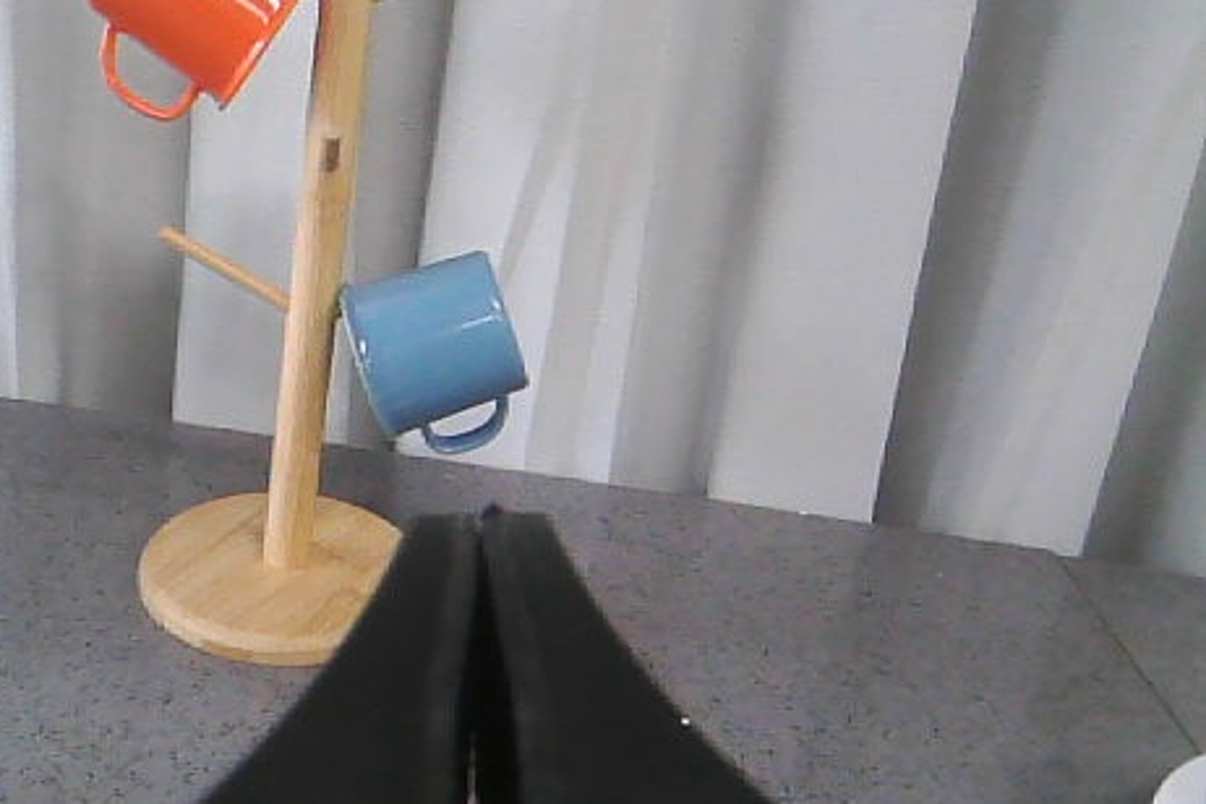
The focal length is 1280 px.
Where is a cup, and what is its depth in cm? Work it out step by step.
Position in the image: (434, 340)
Edges: (363, 380), (516, 336)
Apparent size = √((516 − 363)² + (380 − 336)²) = 159 px
Physical size ≈ 6.8 cm
Distance = focal length × physical size / apparent size = 1280 × 6.8 / 159 = 54.7 cm
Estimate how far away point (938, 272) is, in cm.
70.1
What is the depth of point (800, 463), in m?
0.726
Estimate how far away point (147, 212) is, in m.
0.743
